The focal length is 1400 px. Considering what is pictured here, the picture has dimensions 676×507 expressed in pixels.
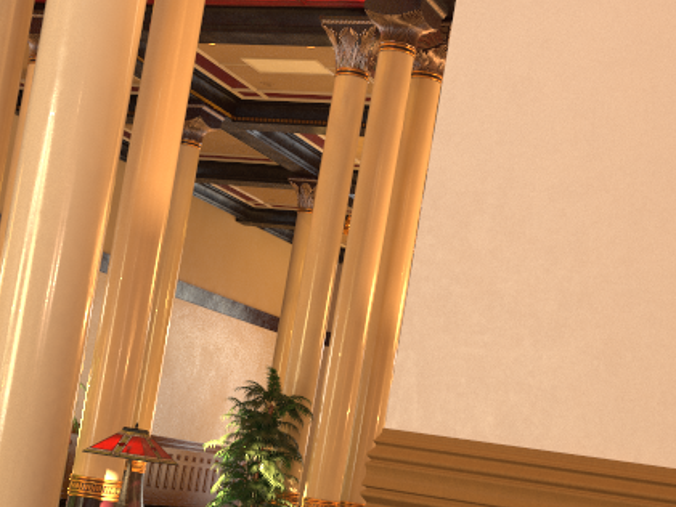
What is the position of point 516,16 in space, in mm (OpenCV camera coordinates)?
(366, -486, 2977)

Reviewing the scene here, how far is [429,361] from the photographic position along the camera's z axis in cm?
289

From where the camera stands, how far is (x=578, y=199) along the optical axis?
284 cm

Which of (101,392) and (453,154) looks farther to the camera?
(101,392)

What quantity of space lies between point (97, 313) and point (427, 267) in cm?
2216

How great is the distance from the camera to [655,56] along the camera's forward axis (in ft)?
9.31

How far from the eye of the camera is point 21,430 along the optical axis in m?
4.90

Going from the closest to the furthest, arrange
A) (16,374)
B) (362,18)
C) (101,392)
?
(16,374) → (101,392) → (362,18)

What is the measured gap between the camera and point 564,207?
285cm

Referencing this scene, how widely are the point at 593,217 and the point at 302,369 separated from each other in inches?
464

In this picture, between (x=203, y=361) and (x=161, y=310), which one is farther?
(x=203, y=361)

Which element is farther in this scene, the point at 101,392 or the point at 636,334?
the point at 101,392

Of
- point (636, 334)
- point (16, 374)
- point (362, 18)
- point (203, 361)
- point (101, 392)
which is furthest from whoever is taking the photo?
point (203, 361)

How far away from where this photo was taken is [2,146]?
31.8 ft

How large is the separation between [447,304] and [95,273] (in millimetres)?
2491

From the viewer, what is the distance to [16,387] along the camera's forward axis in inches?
194

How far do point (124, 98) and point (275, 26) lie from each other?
10883 millimetres

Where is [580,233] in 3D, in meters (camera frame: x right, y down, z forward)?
(0.49, -0.04, 2.82)

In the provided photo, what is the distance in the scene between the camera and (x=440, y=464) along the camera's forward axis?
2811mm

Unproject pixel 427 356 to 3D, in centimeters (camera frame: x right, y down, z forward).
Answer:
(19, 22, 290)

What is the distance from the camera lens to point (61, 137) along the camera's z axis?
506 centimetres

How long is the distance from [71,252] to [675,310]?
9.25 ft

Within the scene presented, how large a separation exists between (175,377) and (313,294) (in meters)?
13.1
